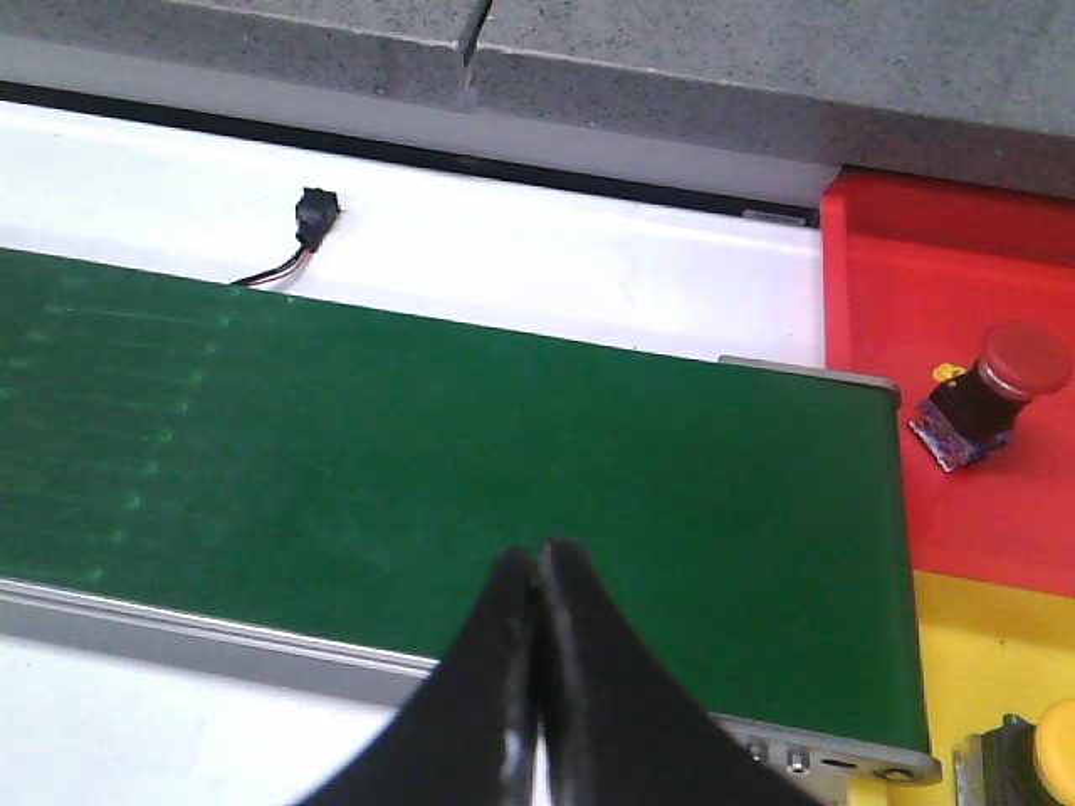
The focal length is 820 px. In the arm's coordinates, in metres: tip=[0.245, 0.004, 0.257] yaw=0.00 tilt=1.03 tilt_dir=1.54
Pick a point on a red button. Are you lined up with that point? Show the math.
Red button: pixel (1028, 360)
Going straight down, the gripper lands: below the picture
Error right in the picture ~ 0.217 m
Error up in the picture ~ 0.185 m
Picture right, in the arm's axes = (cos(yaw), sin(yaw)) = (cos(0.00), sin(0.00)) = (1.000, 0.000)
Picture up, in the arm's axes = (-sin(yaw), cos(yaw)) = (0.000, 1.000)
Move = error right * picture right + error up * picture up = 0.217 * (1.000, 0.000) + 0.185 * (0.000, 1.000) = (0.217, 0.185) m
New position = tip + move = (0.245, 0.004) + (0.217, 0.185) = (0.462, 0.189) m
Length of the move = sqrt(0.217**2 + 0.185**2) = 0.285 m
Lined up (within 0.02 m)? 0.285 >= 0.02, so no
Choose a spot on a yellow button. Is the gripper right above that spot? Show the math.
Yellow button: pixel (1054, 737)
Going straight down, the gripper lands: below the picture
Error right in the picture ~ 0.172 m
Error up in the picture ~ 0.031 m
Picture right, in the arm's axes = (cos(yaw), sin(yaw)) = (cos(0.00), sin(0.00)) = (1.000, 0.000)
Picture up, in the arm's axes = (-sin(yaw), cos(yaw)) = (0.000, 1.000)
Move = error right * picture right + error up * picture up = 0.172 * (1.000, 0.000) + 0.031 * (0.000, 1.000) = (0.172, 0.031) m
New position = tip + move = (0.245, 0.004) + (0.172, 0.031) = (0.417, 0.035) m
Length of the move = sqrt(0.172**2 + 0.031**2) = 0.175 m
Lined up (within 0.02 m)? 0.175 >= 0.02, so no
